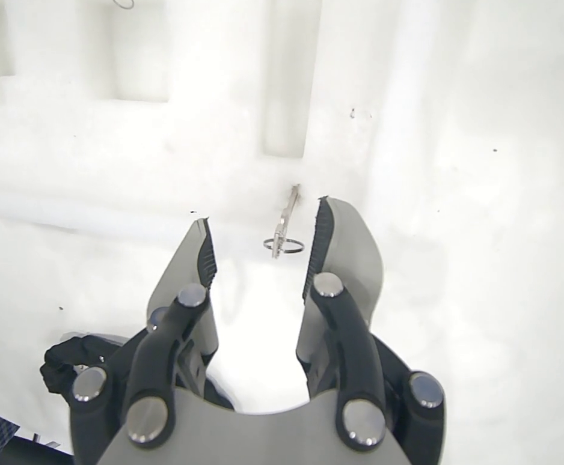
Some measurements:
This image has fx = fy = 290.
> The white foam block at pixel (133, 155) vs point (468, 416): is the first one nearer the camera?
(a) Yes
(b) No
a
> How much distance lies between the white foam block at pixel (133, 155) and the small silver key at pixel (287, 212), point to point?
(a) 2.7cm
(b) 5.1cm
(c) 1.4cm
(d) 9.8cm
d
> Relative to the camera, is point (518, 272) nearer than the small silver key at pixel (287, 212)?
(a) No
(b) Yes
a
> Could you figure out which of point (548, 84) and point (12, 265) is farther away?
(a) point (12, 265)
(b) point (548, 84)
a
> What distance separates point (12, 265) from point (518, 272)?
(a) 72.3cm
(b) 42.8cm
b
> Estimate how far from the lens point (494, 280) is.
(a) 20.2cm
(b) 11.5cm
a
